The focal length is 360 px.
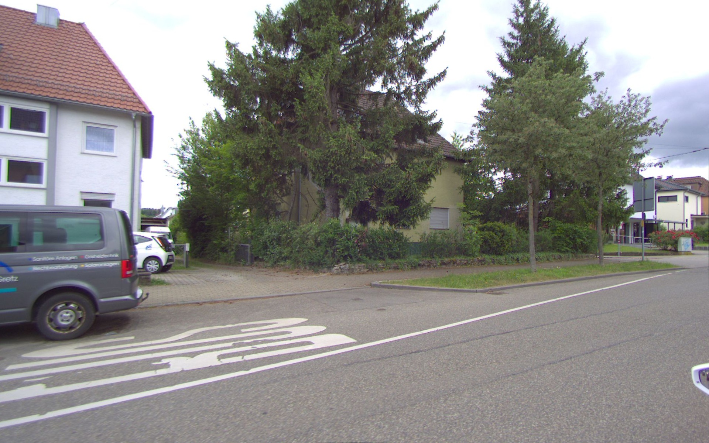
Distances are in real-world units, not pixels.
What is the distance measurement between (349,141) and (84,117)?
457 inches

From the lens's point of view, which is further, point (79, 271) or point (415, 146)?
point (415, 146)

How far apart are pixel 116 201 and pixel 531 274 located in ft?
54.1

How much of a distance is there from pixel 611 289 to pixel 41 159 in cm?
1961

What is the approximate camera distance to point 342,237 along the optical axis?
12632 millimetres

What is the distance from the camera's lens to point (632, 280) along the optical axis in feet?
35.7

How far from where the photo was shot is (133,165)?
15775 mm

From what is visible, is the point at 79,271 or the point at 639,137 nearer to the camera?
the point at 79,271

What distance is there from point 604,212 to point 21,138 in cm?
2803

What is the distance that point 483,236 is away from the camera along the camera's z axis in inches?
640

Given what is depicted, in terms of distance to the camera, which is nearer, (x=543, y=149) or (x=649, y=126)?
(x=543, y=149)

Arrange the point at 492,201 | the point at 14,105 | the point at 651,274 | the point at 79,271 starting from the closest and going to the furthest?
1. the point at 79,271
2. the point at 651,274
3. the point at 14,105
4. the point at 492,201

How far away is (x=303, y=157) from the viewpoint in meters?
14.5

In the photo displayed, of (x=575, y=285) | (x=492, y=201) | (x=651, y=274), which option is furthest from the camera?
(x=492, y=201)

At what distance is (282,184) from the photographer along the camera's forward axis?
16.6m

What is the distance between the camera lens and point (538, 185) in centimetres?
2010

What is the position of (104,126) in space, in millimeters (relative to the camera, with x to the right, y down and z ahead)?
(-10657, -3976, 15348)

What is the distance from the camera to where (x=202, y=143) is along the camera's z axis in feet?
71.9

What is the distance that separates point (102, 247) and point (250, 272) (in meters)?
6.87

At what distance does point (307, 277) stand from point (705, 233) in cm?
4904

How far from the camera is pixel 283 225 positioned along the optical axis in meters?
15.0

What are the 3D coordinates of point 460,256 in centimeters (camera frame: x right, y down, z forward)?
(434, 132, 1533)

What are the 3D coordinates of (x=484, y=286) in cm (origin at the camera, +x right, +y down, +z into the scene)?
(348, 165, 995)
